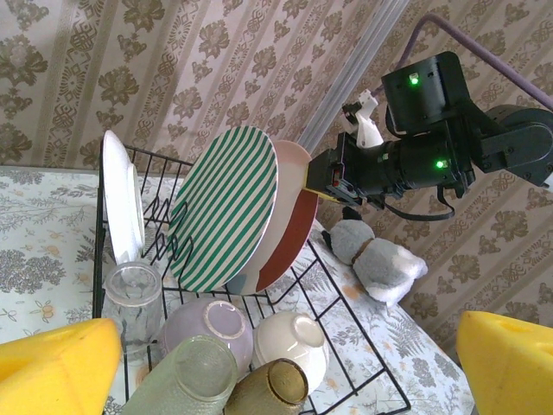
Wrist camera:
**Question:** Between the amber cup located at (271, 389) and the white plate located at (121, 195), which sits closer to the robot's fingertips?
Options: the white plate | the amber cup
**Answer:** the amber cup

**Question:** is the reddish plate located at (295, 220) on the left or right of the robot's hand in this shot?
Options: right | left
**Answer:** right

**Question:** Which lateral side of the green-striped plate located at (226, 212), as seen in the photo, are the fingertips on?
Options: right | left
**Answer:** right

